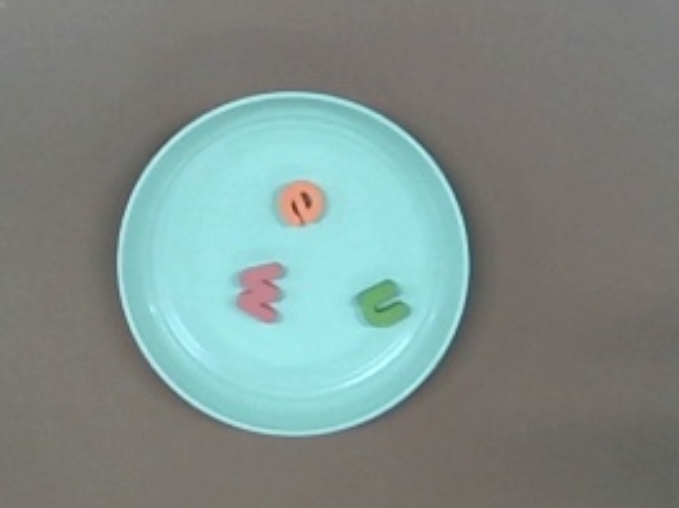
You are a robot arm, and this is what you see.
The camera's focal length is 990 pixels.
The blue plate at (x=293, y=326): how wide?
7.8 in.
